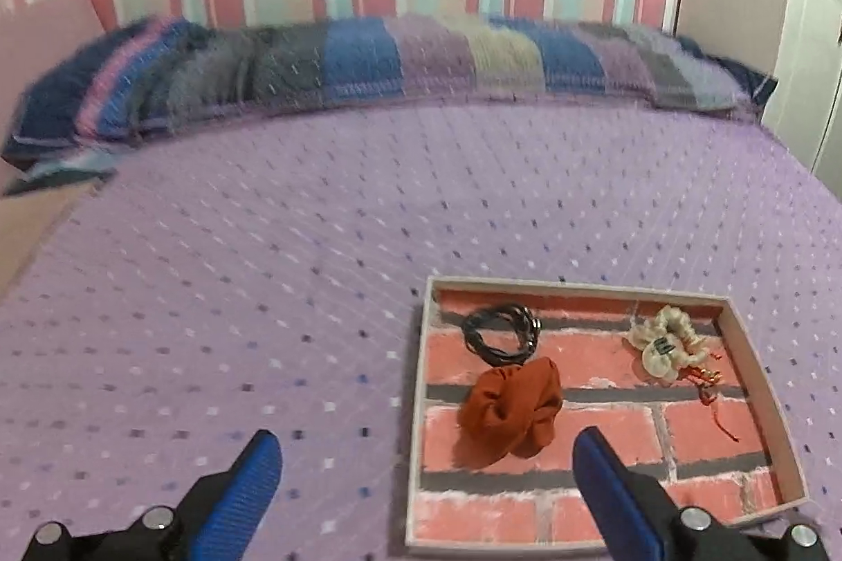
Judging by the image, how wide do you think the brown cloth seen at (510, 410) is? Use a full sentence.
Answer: The physical width of the brown cloth seen at (510, 410) comes out to 3.0 inches.
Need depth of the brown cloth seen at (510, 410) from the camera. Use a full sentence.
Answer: Measured from the camera, the brown cloth seen at (510, 410) is 10.7 inches away.
